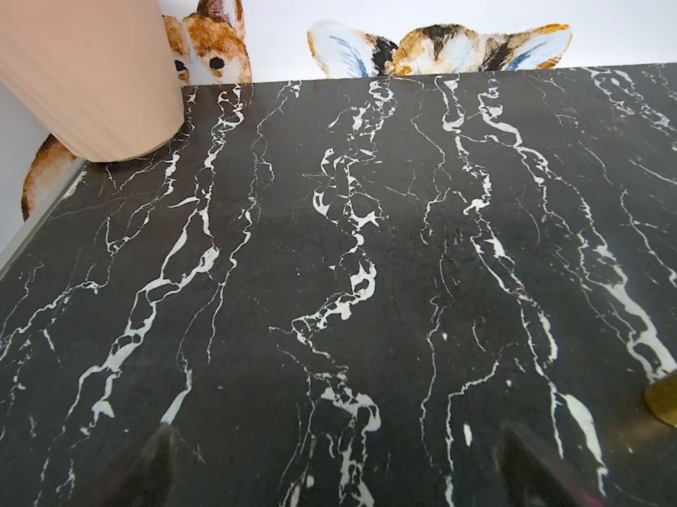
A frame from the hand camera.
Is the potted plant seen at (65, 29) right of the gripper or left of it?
left
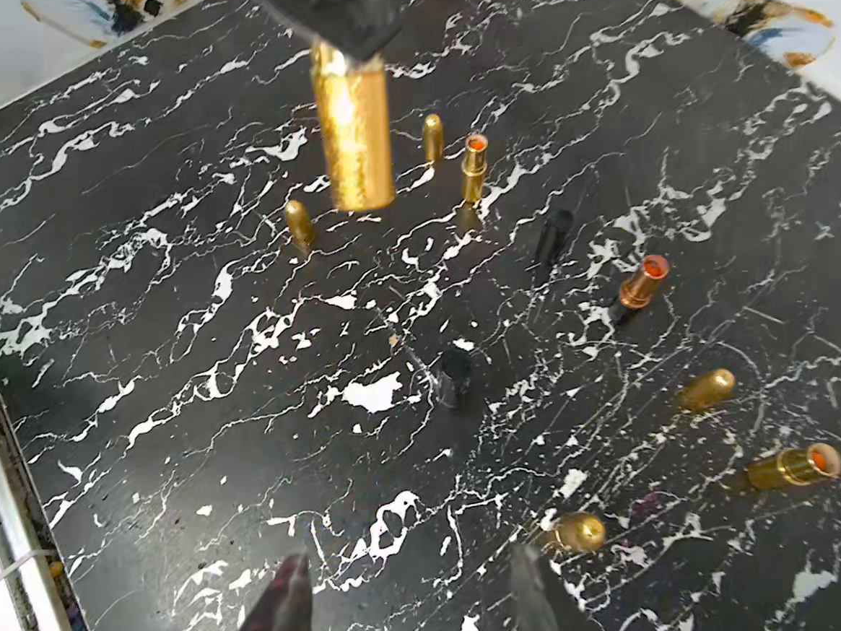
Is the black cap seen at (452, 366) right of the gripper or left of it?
right
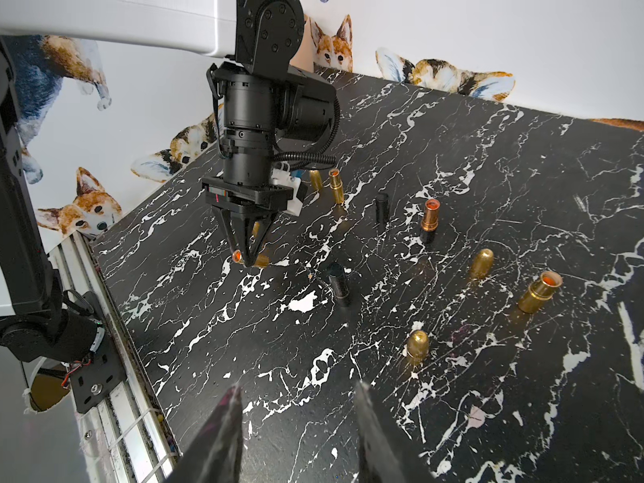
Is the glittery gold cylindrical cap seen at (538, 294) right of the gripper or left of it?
right
